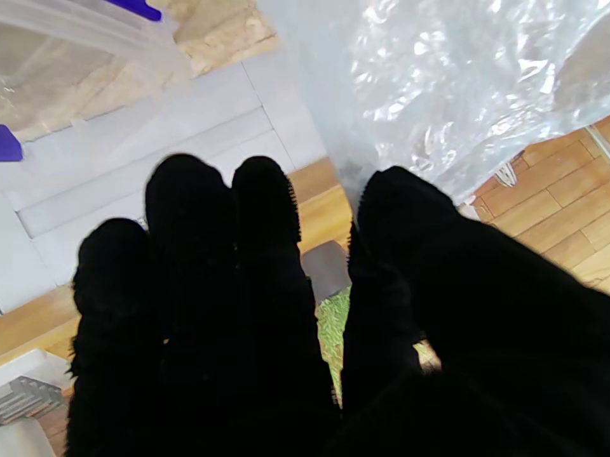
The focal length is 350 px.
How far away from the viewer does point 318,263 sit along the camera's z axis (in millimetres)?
352

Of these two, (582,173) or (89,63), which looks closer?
(89,63)

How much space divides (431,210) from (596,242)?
1.465 ft

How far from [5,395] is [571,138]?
25.62 inches

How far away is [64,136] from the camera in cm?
29.5

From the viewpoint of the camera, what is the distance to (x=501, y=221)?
39.6 cm

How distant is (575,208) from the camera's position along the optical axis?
1.367ft

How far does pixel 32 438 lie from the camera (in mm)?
287

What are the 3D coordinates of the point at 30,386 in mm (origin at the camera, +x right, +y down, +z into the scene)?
(-249, 144, 292)

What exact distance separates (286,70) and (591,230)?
1.266 feet

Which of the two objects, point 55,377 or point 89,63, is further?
point 55,377

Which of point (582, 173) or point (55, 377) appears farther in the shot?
point (582, 173)

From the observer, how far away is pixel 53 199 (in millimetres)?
303

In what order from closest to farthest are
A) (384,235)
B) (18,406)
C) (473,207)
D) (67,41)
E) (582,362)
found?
(582,362), (384,235), (67,41), (18,406), (473,207)

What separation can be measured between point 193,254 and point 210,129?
296 millimetres

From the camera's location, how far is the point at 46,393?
0.295 m

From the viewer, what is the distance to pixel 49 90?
0.771ft

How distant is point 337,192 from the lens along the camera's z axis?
14.56 inches

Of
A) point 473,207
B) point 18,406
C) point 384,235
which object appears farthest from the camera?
point 473,207

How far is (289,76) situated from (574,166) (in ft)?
1.134

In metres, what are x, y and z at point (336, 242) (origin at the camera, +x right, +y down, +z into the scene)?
(0.031, 0.014, 0.361)

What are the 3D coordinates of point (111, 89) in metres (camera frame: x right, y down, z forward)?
(-0.160, -0.115, 0.273)

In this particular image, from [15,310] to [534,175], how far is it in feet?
1.812
